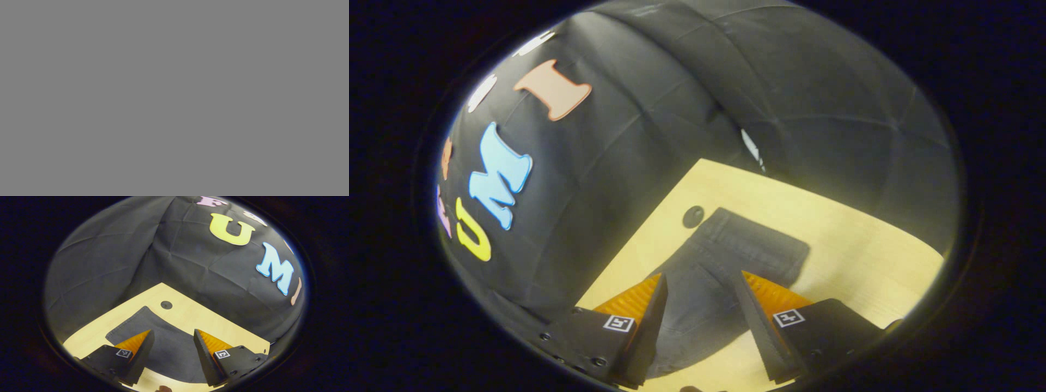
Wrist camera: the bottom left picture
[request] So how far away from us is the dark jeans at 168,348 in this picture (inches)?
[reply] 10.3 in
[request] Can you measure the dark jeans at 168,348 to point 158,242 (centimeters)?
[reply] 107.7 cm
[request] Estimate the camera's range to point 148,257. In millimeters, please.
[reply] 979 mm
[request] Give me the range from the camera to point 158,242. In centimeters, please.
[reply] 80.6 cm
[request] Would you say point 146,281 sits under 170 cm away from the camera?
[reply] Yes
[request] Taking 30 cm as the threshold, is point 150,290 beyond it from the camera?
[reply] Yes
